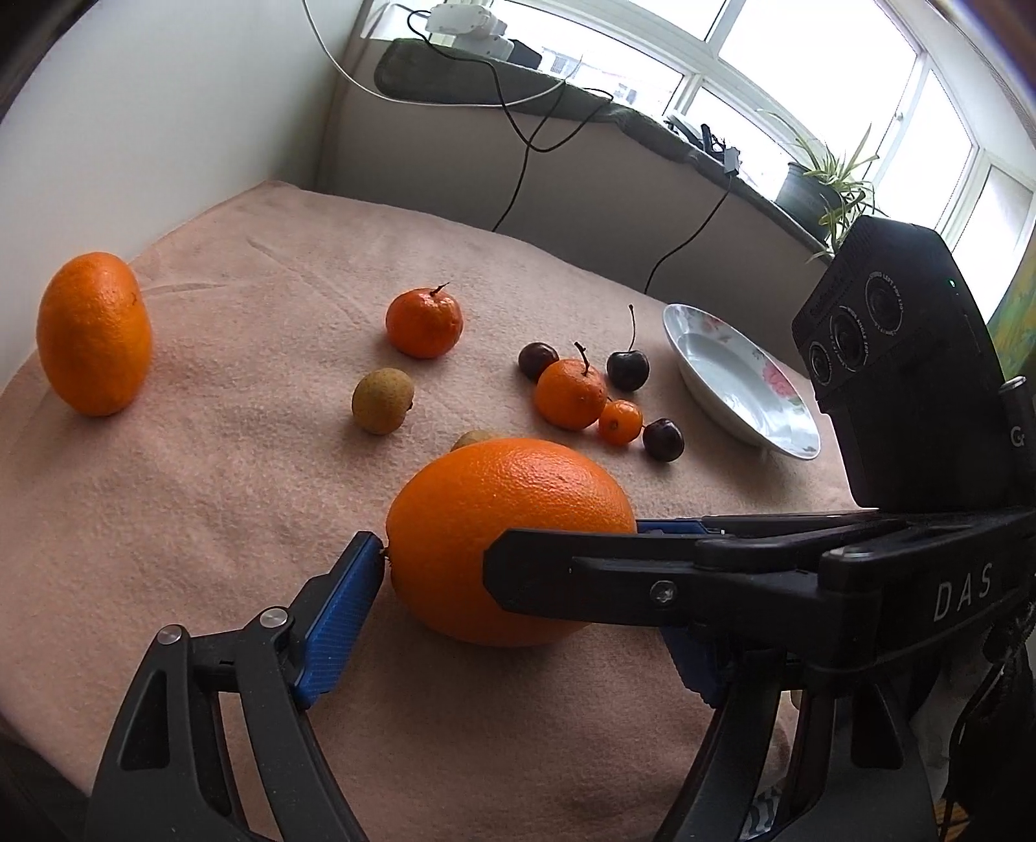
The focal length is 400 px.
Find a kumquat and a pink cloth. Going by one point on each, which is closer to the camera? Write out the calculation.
Kumquat: at (620, 421), depth: about 20.4 cm
Pink cloth: at (227, 506), depth: about 11.4 cm
Compare the depths: 11.4 < 20.4
Closer: pink cloth
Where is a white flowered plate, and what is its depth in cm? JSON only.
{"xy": [745, 383], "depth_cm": 33.1}
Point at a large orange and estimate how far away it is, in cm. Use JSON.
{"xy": [475, 497], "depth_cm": 9.6}
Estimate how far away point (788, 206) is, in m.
0.50
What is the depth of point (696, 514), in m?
0.20
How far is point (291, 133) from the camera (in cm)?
29.9
